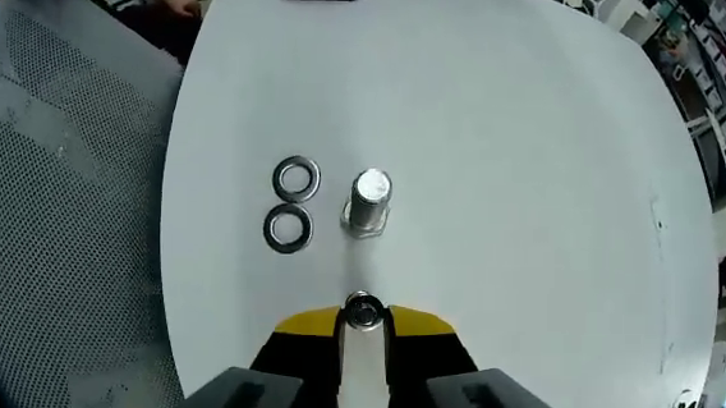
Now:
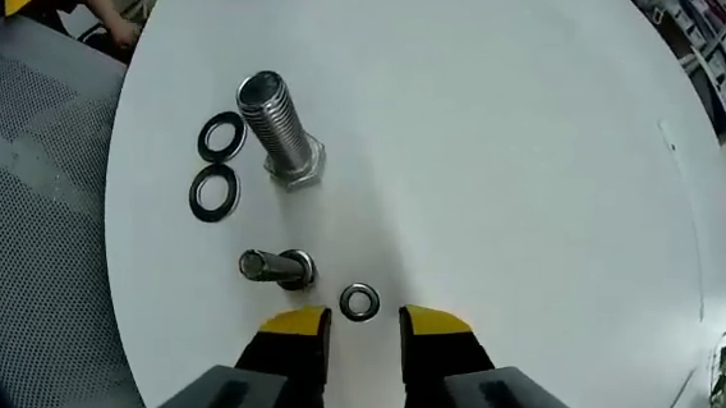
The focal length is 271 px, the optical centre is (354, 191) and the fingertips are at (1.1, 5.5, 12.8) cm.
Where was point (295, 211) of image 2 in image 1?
[358, 255]
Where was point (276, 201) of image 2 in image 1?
[343, 245]
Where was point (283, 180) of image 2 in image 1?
[351, 230]
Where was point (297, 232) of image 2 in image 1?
[357, 272]
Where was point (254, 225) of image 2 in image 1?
[322, 263]
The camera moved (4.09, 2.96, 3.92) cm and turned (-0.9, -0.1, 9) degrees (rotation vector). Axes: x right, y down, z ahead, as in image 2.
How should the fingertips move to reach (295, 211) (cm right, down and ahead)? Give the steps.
In image 1: (358, 255)
Lens distortion: small
With the camera's turn undone = (358, 255) rotated by (0.9, 0.1, -9) degrees = (368, 249)
Shift in x = 368 - 295 = 73 px
Pixels from centre = 368 - 354 = 14 px
Depth = (focal length * move right - pixels from centre * move ahead) / shift = (271 * 4.09 - 14 * 3.92) / 73 = (1108.39 - 54.88) / 73 = 1053.51 / 73 = 14.4 cm
Right of the camera = (x - centre x) * depth / focal length = (295 - 354) * 14.4 / 271 = -3.1 cm
Down from the camera = (y - centre y) * depth / focal length = (211 - 191) * 14.4 / 271 = 1.1 cm
From the fingertips = (right, down, depth) - fingertips = (-3.1, 1.1, 14.4) - (1.1, 5.5, 12.8) = (-4.2, -4.4, 1.6) cm
Would closing now pinch that exact spot? no
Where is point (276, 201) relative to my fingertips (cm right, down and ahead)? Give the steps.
In image 1: (343, 245)
Lens distortion: small
With the camera's turn undone = (343, 245) rotated by (0.9, 0.1, -9) degrees = (352, 242)
Shift in x = 352 - 276 = 76 px
Pixels from centre = 352 - 354 = -2 px
Depth = (focal length * move right - pixels from centre * move ahead) / shift = (271 * 4.09 - (-2) * 3.92) / 76 = (1108.39 - (-7.84)) / 76 = 1116.23 / 76 = 14.7 cm
Right of the camera ≈ -4.4 cm
Down from the camera ≈ 0.5 cm
From the fingertips = (right, down, depth) - fingertips = (-4.4, 0.5, 14.7) - (1.1, 5.5, 12.8) = (-5.5, -5.0, 1.9) cm
Would closing now pinch that exact spot? no
